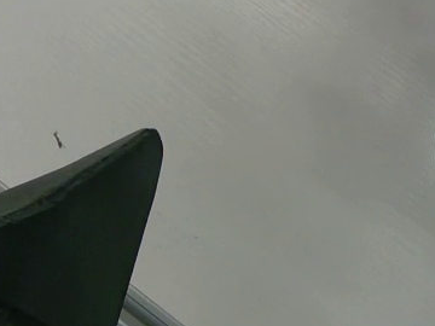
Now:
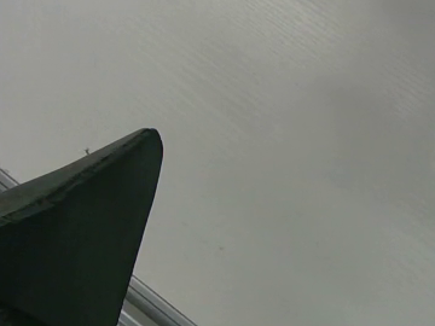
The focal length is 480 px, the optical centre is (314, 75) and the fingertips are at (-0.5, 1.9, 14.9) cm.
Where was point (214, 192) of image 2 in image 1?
[191, 181]
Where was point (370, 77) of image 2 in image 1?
[355, 63]
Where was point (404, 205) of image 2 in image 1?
[387, 198]
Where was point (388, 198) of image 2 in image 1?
[371, 190]
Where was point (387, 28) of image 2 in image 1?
[374, 11]
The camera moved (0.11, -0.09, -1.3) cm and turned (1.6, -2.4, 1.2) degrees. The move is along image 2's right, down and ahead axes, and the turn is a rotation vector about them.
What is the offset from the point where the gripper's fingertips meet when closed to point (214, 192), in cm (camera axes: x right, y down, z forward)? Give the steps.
Match in image 1: (191, 181)
Lens distortion: small
Without the rotation = (191, 181) rotated by (-1.6, 2.4, -1.2) degrees = (214, 196)
Parallax in y = 196 − 192 = 4 px, too small to triangulate
Depth ≈ 30.9 cm
Right of the camera = (x − centre x) × depth ÷ focal length = (214 − 314) × 30.9 ÷ 480 = -6.4 cm
Down from the camera = (y − centre y) × depth ÷ focal length = (192 − 75) × 30.9 ÷ 480 = 7.5 cm
Offset = (right, down, depth) − fingertips = (-6.4, 7.5, 30.9) − (-0.5, 1.9, 14.9) = (-5.9, 5.6, 16.0) cm
If I closed now, would that point be between the fingertips? no
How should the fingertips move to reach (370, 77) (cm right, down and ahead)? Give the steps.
Match in image 1: (355, 63)
Lens distortion: small
Without the rotation = (355, 63) rotated by (-1.6, 2.4, -1.2) degrees = (375, 75)
Parallax in x = 375 − 370 = 5 px, too small to triangulate
Depth ≈ 25.1 cm
Right of the camera = (x − centre x) × depth ÷ focal length = (370 − 314) × 25.1 ÷ 480 = 2.9 cm
Down from the camera = (y − centre y) × depth ÷ focal length = (77 − 75) × 25.1 ÷ 480 = 0.1 cm
Offset = (right, down, depth) − fingertips = (2.9, 0.1, 25.1) − (-0.5, 1.9, 14.9) = (3.4, -1.8, 10.2) cm
If I closed now, would that point be between the fingertips? no
